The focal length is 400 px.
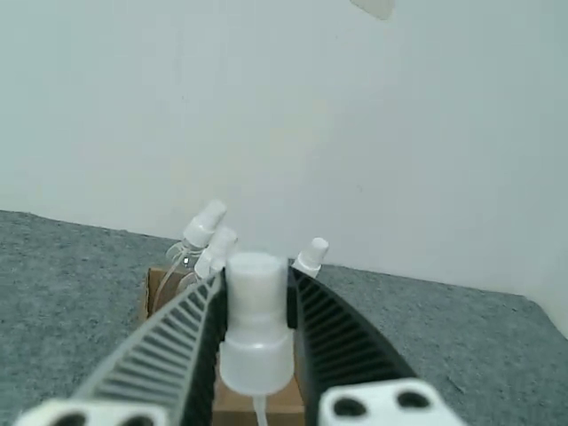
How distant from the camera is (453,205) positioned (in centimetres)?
62.8

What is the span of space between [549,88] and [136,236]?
0.595 meters

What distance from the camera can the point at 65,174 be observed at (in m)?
0.490

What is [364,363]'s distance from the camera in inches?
3.44

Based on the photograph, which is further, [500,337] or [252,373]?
[500,337]

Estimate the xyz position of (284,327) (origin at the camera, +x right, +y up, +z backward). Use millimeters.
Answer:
(1, -37, -132)

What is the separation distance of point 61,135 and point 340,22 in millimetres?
348

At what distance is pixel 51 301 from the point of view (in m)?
0.395

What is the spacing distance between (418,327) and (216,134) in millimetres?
379

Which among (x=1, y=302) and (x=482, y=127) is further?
(x=482, y=127)

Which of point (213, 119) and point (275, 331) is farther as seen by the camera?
point (213, 119)

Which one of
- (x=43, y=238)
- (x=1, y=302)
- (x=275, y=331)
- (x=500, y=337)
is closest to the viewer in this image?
(x=275, y=331)

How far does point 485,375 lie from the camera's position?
1.698 feet

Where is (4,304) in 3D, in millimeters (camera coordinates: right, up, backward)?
(-259, -83, -373)

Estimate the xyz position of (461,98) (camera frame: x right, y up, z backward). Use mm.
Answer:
(238, 156, -535)

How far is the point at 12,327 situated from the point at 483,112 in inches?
23.65

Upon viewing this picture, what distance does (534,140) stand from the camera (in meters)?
0.590

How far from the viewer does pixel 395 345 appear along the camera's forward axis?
19.87 inches

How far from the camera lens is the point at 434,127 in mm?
551

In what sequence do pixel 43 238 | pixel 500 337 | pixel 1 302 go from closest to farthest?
pixel 1 302 → pixel 43 238 → pixel 500 337

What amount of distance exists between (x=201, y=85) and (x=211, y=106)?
0.026 m

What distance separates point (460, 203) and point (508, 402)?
0.284 metres

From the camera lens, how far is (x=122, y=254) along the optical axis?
495 mm
